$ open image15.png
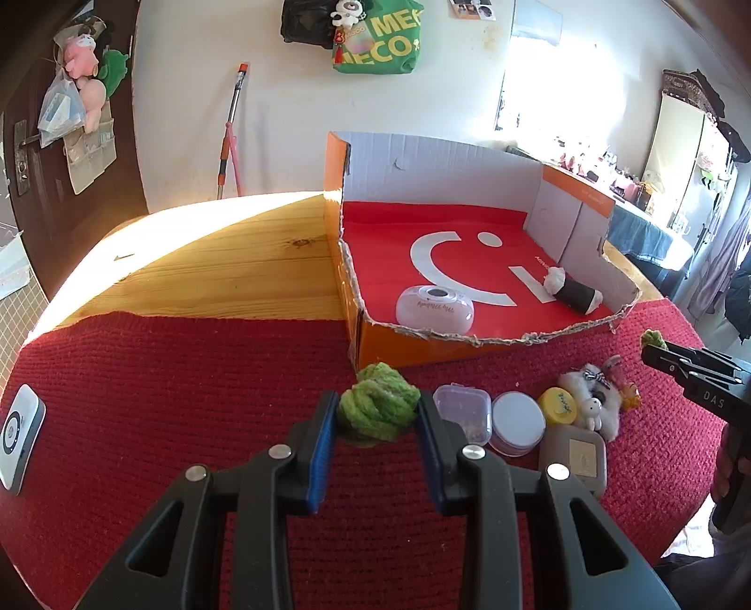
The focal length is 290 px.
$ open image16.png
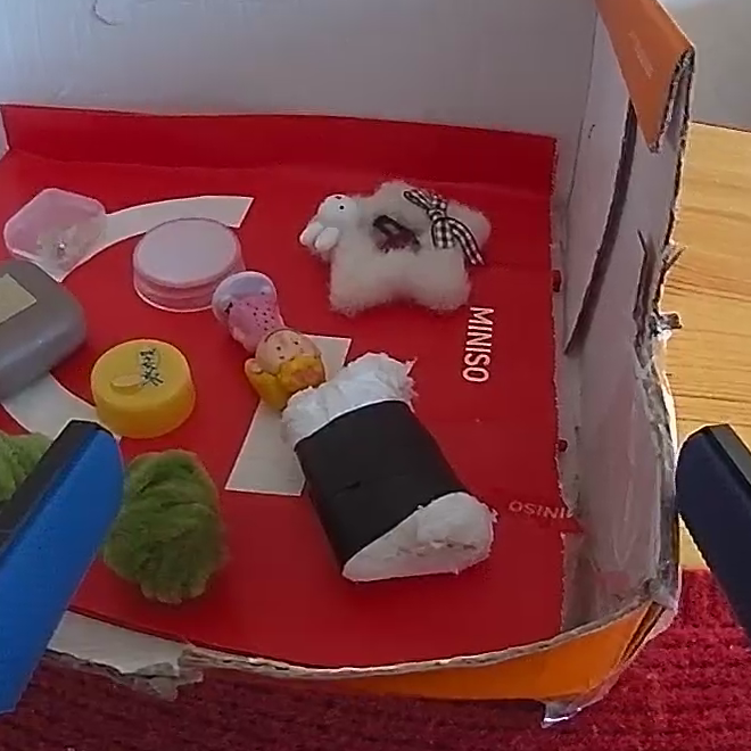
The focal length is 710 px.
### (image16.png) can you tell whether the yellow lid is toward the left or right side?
left

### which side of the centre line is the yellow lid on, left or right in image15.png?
right

